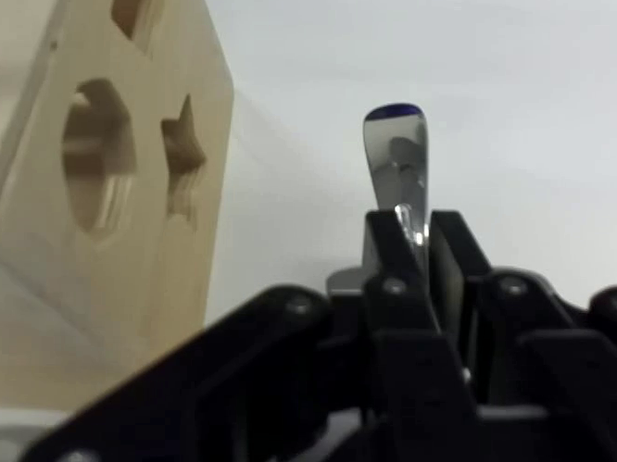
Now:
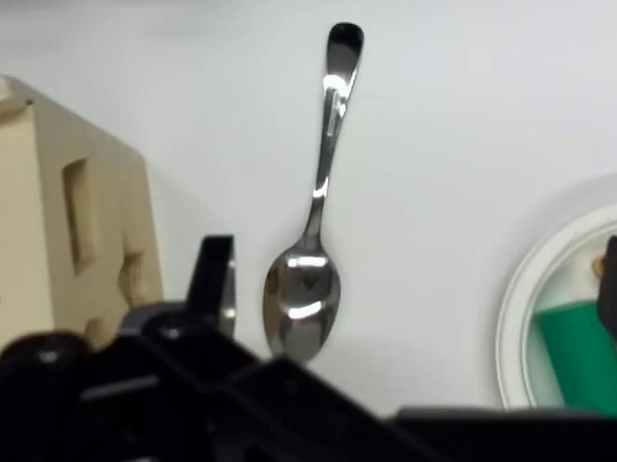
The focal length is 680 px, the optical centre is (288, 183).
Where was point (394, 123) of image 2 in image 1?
[517, 32]
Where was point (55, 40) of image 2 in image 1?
out of view
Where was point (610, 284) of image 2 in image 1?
on the gripper
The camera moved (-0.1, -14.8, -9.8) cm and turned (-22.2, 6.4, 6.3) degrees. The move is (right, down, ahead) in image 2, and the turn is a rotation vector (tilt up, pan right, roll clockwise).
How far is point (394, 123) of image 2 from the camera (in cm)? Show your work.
In image 1: (517, 32)
Lens distortion: small
Corrected for the turn = (517, 32) rotated by (22.2, -6.4, -6.3) degrees = (433, -303)
Parallax in y = -303 - 123 = -426 px
Pixels from centre = -303 - 183 = -486 px
Depth = (focal length * move down - pixels from centre * move ahead) / parallax = (680 * (-14.8) - (-486) * (-9.8)) / (-426) = (-10064 - 4762.8) / (-426) = -14826.8 / (-426) = 34.8 cm
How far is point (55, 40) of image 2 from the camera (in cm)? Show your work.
In image 1: out of view, so can't triangulate
Depth by eye ~ 36.8 cm
